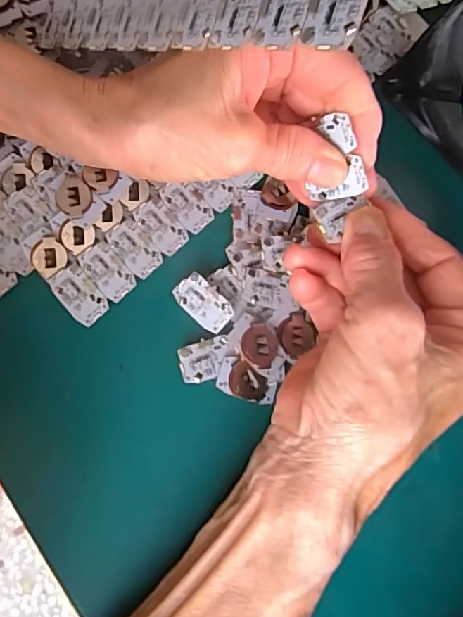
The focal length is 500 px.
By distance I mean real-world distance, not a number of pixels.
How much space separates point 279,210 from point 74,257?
10.9cm

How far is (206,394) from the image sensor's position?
25.4 cm

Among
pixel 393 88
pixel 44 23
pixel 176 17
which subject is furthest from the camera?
pixel 393 88

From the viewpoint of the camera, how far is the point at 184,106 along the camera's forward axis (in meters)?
0.176

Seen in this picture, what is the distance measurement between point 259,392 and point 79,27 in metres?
0.196

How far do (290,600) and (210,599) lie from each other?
0.031 metres

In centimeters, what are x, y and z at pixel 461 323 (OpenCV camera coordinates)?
(8.7, 0.3, 21.2)

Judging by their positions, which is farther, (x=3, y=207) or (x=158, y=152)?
(x=3, y=207)

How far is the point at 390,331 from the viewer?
188 mm

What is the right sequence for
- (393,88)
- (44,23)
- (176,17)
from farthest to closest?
(393,88)
(44,23)
(176,17)

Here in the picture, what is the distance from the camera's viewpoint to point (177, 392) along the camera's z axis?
25.2cm

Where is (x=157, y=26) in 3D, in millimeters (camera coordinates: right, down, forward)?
(-29, -115, 183)

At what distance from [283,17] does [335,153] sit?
6.8 cm

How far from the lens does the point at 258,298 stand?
0.252 m

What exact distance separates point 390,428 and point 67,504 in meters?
0.150

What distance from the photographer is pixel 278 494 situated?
0.657 feet

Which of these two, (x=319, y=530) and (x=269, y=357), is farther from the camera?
(x=269, y=357)

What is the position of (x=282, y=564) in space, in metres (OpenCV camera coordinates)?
(0.015, 0.086, 0.196)

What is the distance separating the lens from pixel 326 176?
8.50 inches

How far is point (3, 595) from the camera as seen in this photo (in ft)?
3.002

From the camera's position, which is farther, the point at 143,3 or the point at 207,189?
the point at 207,189

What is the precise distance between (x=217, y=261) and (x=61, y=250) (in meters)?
0.081

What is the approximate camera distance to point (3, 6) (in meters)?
0.214
